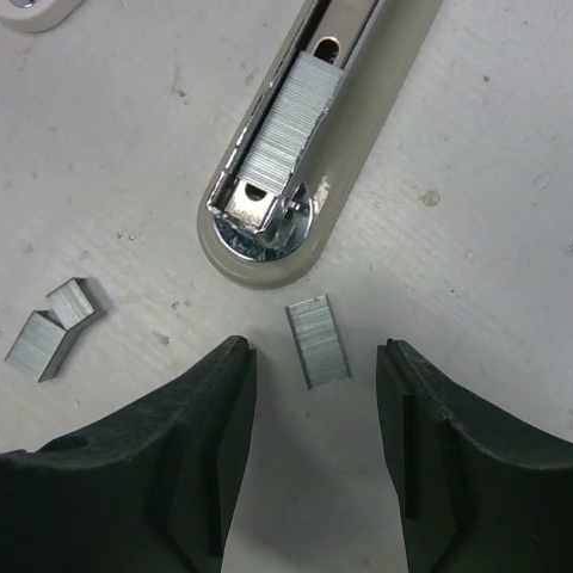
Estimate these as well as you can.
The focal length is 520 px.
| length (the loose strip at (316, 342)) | 1.0 in |
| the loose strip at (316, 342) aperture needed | 0.5 in |
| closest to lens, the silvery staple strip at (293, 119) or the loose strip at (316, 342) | the silvery staple strip |
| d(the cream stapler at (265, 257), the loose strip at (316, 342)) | 1.2 in |
